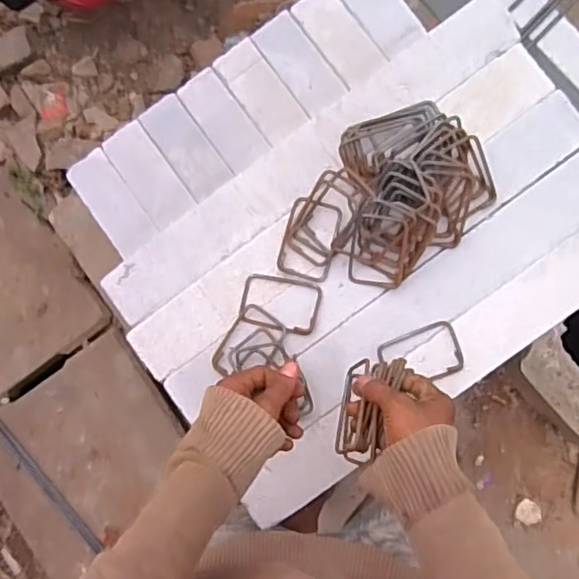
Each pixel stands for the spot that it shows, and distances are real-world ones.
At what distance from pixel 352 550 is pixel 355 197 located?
1.291 feet

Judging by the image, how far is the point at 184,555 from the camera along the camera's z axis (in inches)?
17.81

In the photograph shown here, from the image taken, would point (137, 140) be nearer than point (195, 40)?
Yes

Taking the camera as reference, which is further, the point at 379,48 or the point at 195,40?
the point at 195,40

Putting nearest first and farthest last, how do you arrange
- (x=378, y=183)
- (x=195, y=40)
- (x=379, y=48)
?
(x=378, y=183), (x=379, y=48), (x=195, y=40)

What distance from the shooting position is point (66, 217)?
4.702ft

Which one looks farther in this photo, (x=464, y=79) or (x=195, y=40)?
(x=195, y=40)

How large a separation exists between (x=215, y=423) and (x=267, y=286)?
262 millimetres

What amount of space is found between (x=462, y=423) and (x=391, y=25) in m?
0.848

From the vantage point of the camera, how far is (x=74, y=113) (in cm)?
147.2

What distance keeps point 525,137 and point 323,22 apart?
1.311 feet

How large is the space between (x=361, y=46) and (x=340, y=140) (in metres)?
0.300

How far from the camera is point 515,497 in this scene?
4.338 ft

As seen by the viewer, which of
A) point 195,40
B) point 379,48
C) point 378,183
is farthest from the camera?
point 195,40

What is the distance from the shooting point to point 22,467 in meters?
1.566

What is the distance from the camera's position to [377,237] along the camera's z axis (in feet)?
2.326

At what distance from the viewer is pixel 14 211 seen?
1.582 meters

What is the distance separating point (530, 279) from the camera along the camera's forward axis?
2.321 ft

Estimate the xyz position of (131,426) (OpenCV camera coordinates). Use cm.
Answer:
(-41.6, 36.3, 155.9)

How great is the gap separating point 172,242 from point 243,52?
1.234 feet

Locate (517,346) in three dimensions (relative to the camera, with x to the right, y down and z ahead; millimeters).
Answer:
(266, 67, 701)

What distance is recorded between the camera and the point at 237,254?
73.4 cm

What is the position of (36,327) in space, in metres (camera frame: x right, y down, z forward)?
(-0.677, 0.103, 1.589)
